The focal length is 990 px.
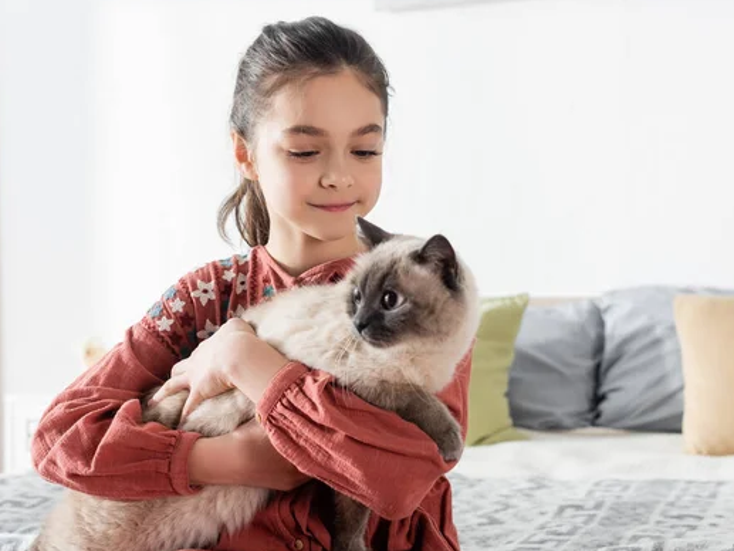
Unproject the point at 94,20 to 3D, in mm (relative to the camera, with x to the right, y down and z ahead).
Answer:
(-1093, -1022, 3976)

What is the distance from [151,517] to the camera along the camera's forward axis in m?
1.28

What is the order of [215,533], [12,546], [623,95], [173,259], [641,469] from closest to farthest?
1. [215,533]
2. [12,546]
3. [641,469]
4. [623,95]
5. [173,259]

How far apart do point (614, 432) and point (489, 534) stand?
1218mm

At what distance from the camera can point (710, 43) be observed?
3169mm

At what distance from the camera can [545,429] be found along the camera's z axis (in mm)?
2983

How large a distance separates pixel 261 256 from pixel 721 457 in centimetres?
159

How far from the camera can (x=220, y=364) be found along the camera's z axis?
1.26 meters

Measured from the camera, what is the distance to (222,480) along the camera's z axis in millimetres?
1248

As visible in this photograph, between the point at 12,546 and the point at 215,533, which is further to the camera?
the point at 12,546

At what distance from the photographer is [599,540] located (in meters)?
1.71

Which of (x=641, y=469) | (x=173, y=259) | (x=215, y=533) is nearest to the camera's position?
(x=215, y=533)

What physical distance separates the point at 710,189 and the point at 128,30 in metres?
2.31

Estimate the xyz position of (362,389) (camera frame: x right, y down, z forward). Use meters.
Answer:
(-0.01, 0.14, 1.21)

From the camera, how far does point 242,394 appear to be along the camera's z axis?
4.29 ft

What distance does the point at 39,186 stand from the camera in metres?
4.06

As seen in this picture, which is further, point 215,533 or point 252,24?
point 252,24

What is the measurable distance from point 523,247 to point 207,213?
48.7 inches

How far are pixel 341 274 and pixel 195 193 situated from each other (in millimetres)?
2501

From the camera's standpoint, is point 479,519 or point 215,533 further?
point 479,519

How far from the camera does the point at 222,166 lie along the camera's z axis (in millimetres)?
3824

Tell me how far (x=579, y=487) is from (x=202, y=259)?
2.05 metres

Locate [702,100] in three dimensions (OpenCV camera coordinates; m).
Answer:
(1.09, -0.57, 3.19)
